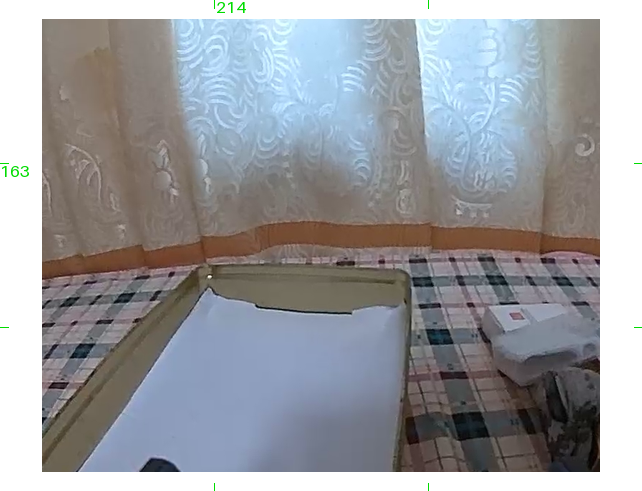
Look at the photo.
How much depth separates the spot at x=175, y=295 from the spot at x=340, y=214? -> The spot at x=340, y=214 is farther by 174 mm.
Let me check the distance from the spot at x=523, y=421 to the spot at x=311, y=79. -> Straight line: 414 mm.
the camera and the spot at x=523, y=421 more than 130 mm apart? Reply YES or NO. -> YES
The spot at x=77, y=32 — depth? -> It's roughly 428 mm from the lens.
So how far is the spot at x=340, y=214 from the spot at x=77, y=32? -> Straight line: 410 mm.
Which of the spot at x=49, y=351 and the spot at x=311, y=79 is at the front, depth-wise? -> The spot at x=49, y=351 is in front.
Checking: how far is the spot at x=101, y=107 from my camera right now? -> 473 mm from the camera.
